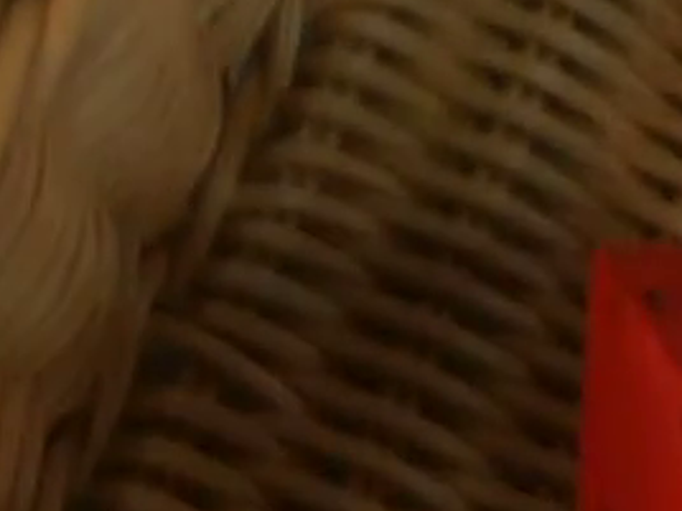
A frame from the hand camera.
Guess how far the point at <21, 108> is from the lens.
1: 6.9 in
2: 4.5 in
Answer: 2: 4.5 in
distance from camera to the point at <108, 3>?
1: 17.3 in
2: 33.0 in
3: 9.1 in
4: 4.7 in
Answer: 4: 4.7 in
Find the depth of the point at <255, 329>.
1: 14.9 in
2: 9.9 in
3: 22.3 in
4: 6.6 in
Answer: 4: 6.6 in
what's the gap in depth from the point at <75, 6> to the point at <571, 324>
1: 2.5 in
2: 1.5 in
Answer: 1: 2.5 in
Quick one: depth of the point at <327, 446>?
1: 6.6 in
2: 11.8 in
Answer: 1: 6.6 in
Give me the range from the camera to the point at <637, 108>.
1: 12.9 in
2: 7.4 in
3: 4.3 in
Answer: 2: 7.4 in
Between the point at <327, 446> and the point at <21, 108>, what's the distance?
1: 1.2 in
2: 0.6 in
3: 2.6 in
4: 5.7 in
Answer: 3: 2.6 in
